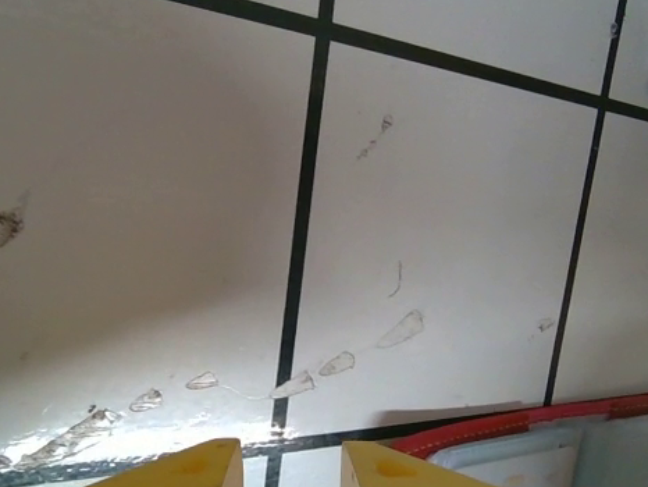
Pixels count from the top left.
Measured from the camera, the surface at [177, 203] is 11.4 centimeters away.
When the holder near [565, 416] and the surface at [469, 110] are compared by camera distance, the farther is the holder near [565, 416].
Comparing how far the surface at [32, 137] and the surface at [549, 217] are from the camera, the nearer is the surface at [32, 137].
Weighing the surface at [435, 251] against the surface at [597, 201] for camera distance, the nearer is the surface at [435, 251].
